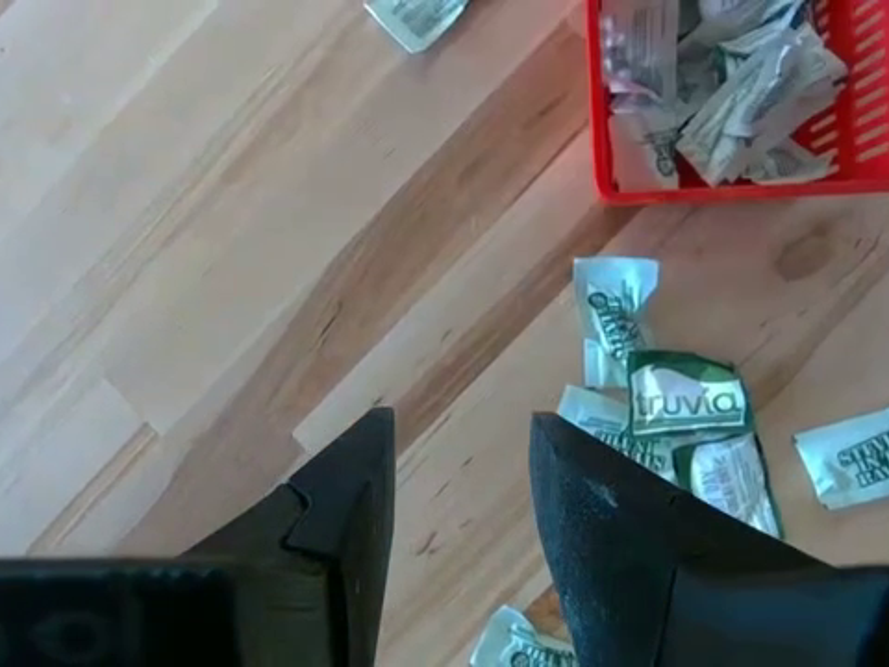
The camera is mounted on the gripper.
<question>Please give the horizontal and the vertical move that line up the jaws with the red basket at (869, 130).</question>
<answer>164 mm right; 53 mm up</answer>
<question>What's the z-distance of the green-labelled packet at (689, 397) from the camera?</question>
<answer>Approximately 259 mm</answer>
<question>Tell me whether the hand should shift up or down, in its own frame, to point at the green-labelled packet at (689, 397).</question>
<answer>Down</answer>
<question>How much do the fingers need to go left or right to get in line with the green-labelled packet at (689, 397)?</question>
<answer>108 mm right</answer>
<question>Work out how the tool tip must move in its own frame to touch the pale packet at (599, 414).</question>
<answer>71 mm right; 67 mm down; 143 mm forward</answer>
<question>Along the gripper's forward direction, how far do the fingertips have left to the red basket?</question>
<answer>Approximately 145 mm</answer>
